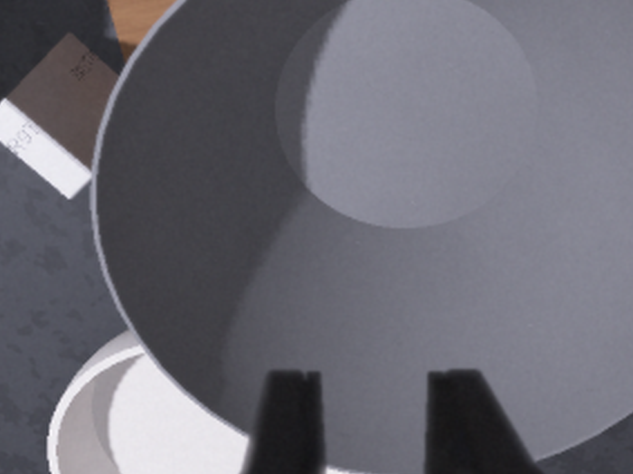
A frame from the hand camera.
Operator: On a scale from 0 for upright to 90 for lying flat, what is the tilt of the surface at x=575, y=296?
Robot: 27 deg
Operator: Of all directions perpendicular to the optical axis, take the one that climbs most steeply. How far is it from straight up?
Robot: 59 deg
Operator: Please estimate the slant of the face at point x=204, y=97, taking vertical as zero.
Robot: 29 deg
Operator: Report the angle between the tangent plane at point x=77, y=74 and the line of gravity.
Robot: 0 deg
